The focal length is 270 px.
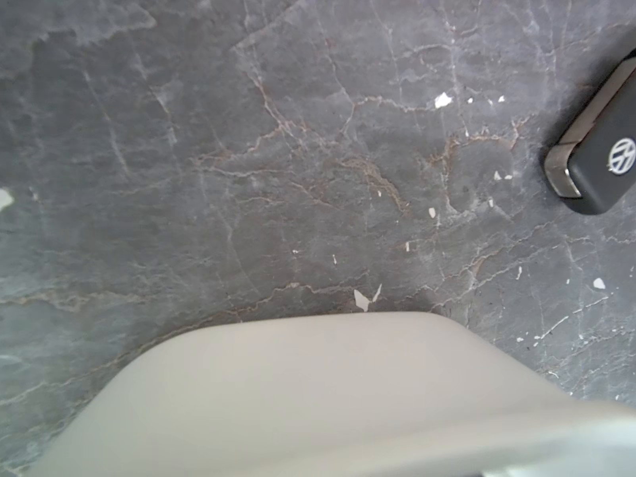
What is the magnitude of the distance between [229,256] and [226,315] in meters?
0.02

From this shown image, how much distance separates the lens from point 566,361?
0.13 m

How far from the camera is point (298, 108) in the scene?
8.2cm

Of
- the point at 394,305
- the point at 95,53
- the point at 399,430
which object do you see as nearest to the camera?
the point at 399,430

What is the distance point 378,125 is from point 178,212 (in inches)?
2.68

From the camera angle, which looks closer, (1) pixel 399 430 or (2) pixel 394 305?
(1) pixel 399 430

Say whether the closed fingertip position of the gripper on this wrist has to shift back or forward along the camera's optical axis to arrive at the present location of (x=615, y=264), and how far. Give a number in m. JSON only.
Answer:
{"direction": "forward", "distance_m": 0.024}

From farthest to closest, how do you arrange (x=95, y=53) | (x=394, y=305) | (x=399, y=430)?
(x=394, y=305)
(x=95, y=53)
(x=399, y=430)

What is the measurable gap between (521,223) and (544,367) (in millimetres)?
72

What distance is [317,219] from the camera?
0.09 m

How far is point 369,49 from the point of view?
0.266 ft

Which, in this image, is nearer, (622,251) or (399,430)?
(399,430)

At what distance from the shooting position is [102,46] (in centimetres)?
7.1

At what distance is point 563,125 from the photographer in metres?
0.10

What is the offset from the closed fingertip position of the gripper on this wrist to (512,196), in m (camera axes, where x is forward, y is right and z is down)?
(0.005, 0.072, -0.063)

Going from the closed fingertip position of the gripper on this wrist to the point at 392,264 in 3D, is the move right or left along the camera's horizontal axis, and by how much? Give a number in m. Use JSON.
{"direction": "right", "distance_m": 0.022}

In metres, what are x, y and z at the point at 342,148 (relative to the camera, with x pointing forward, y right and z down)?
(0.086, 0.008, -0.028)

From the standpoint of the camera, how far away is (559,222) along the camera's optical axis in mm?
109

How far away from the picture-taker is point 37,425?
89mm

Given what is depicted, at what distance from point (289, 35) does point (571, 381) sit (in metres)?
0.20

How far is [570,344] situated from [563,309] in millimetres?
20

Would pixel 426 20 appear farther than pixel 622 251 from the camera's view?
No

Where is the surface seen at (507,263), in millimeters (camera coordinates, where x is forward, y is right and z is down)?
(109, 81, 10)

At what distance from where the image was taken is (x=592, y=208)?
9.6cm

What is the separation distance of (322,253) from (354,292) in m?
0.02

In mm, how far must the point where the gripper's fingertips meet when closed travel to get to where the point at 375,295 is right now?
31

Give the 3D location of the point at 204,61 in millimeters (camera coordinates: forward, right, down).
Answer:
(75, -31, -46)
